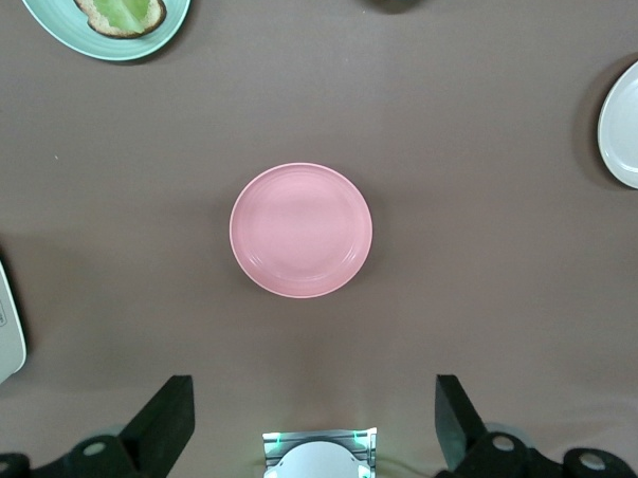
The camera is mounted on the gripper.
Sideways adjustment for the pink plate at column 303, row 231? 46 mm left
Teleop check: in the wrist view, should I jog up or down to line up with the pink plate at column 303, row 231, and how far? 21 mm up
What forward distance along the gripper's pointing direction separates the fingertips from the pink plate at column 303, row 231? ~432 mm
